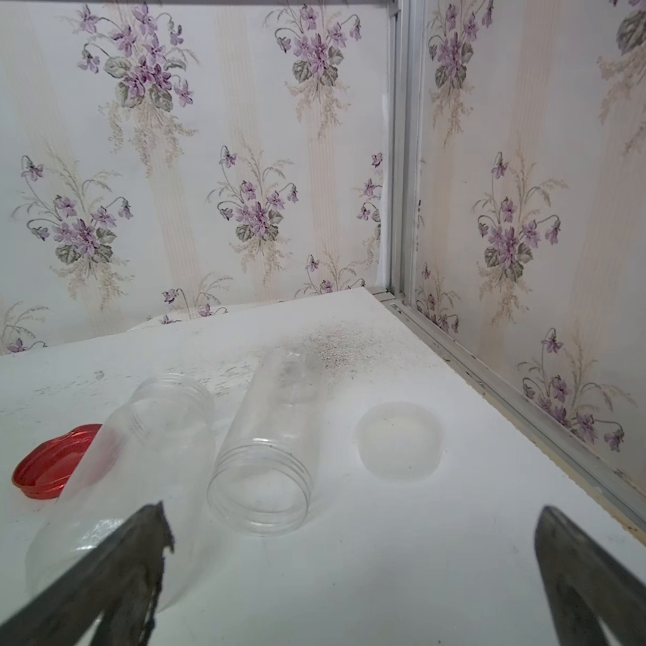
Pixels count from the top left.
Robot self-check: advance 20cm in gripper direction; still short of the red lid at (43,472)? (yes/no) no
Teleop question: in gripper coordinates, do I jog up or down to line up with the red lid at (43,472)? down
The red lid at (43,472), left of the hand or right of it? left
